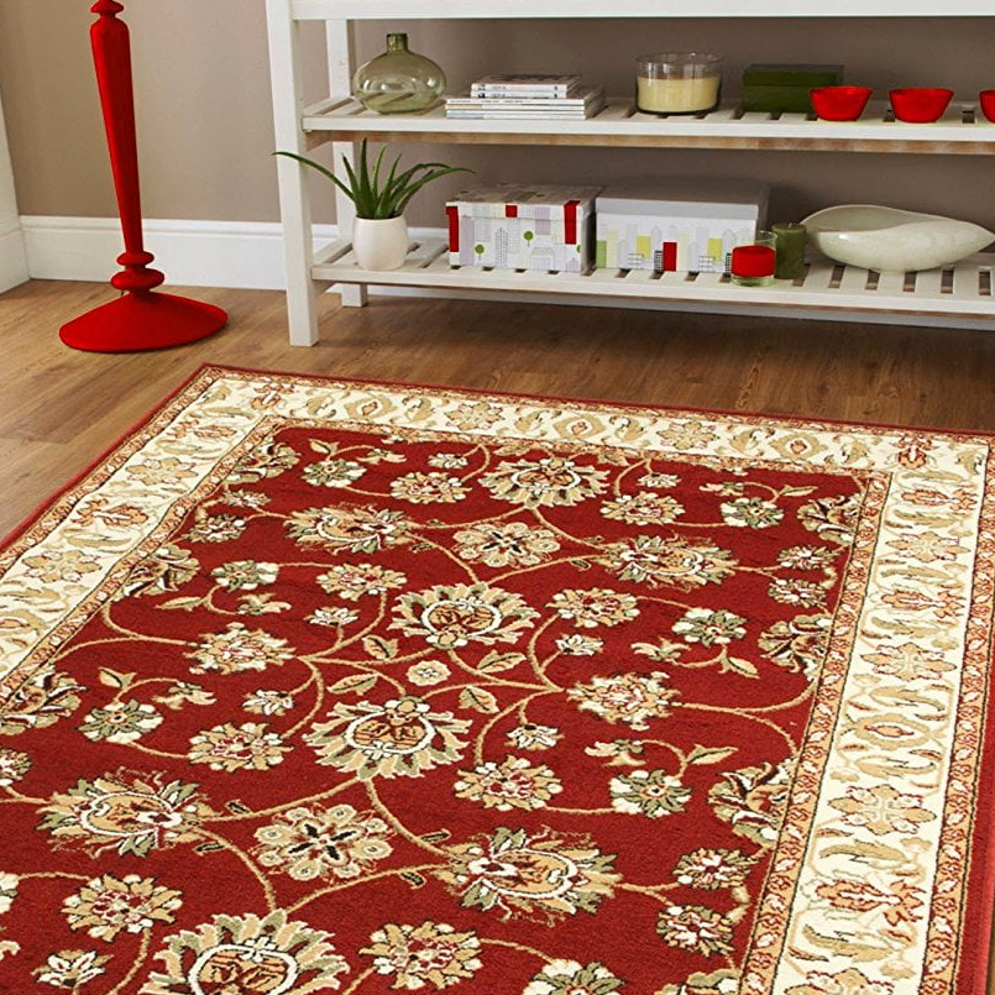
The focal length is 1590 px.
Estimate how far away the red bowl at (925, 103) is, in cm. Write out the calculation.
Endpoints: (888, 98), (952, 98)
Physical size: about 13.3 cm
Apparent size = 952 - 888 = 64 px
Distance = focal length * physical size / apparent size = 1590 * 13.3 / 64 = 330.4 cm
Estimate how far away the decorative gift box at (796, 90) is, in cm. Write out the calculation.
Endpoints: (740, 81), (843, 81)
Physical size: about 22.5 cm
Apparent size = 843 - 740 = 103 px
Distance = focal length * physical size / apparent size = 1590 * 22.5 / 103 = 347.3 cm
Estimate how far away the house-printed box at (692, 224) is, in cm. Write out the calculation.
Endpoints: (595, 227), (765, 227)
Physical size: about 39.0 cm
Apparent size = 765 - 595 = 170 px
Distance = focal length * physical size / apparent size = 1590 * 39.0 / 170 = 364.8 cm
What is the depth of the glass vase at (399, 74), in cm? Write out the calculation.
Endpoints: (352, 79), (446, 80)
Physical size: about 21.9 cm
Apparent size = sqrt((446 - 352)^2 + (80 - 79)^2) = 94 px
Distance = focal length * physical size / apparent size = 1590 * 21.9 / 94 = 370.4 cm
